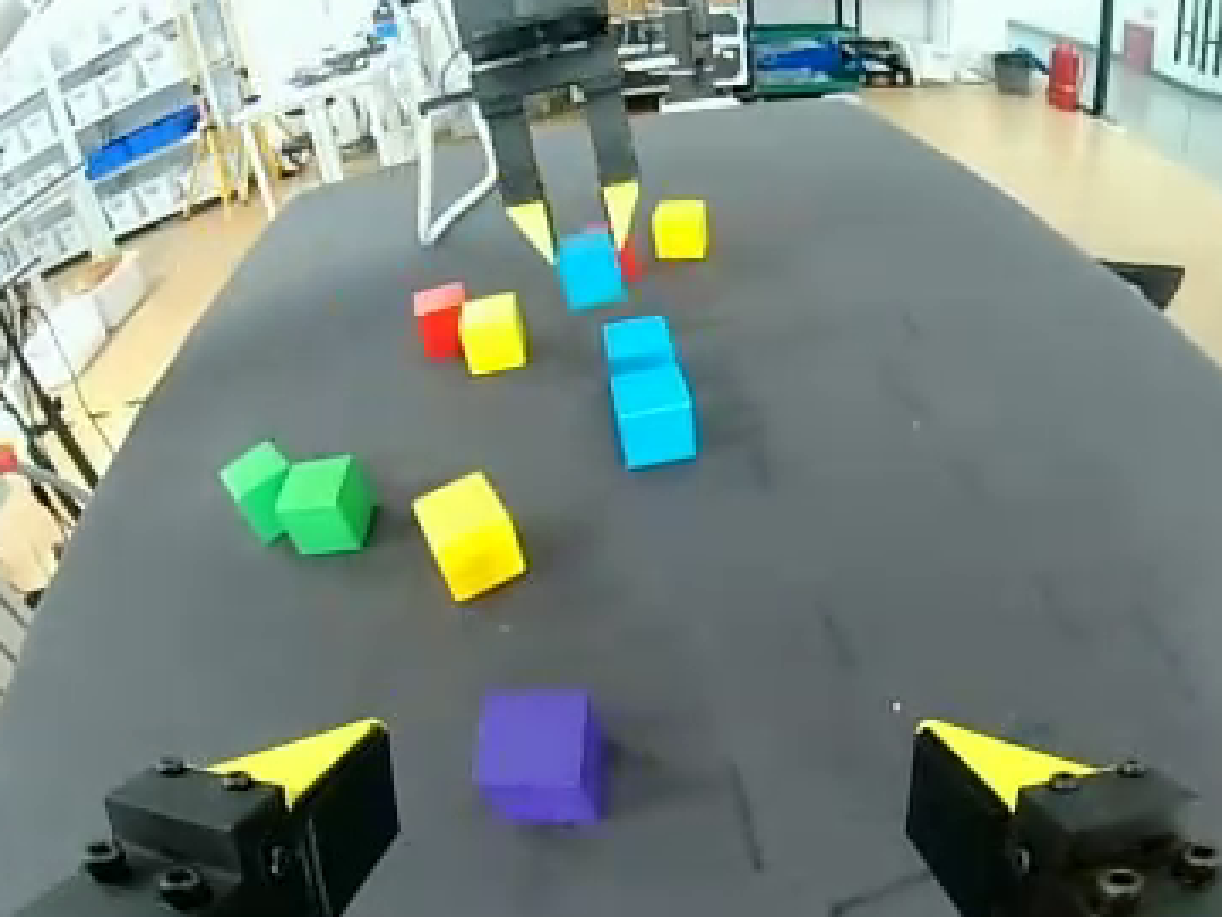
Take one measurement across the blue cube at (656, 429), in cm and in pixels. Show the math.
Actual span: about 4.2 cm
Edges: (646, 367), (663, 464)
Span in the image = sqrt((663 - 646)^2 + (464 - 367)^2) = 98 px
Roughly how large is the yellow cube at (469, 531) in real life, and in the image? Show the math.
Actual span: about 4.2 cm
Edges: (446, 485), (496, 585)
Span in the image = sqrt((496 - 446)^2 + (585 - 485)^2) = 112 px
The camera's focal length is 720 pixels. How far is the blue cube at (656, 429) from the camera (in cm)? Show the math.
Distance = focal length * actual span / span in the image = 720 * 4.2 / 98 = 30.9 cm
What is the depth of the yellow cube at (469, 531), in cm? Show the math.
Distance = focal length * actual span / span in the image = 720 * 4.2 / 112 = 27.0 cm
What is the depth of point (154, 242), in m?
3.310
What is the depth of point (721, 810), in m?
0.193
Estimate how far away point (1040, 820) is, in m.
0.066
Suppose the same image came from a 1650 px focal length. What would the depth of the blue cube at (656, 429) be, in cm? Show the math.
Distance = focal length * actual span / span in the image = 1650 * 4.2 / 98 = 70.7 cm
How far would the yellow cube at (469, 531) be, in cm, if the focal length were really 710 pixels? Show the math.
Distance = focal length * actual span / span in the image = 710 * 4.2 / 112 = 26.6 cm
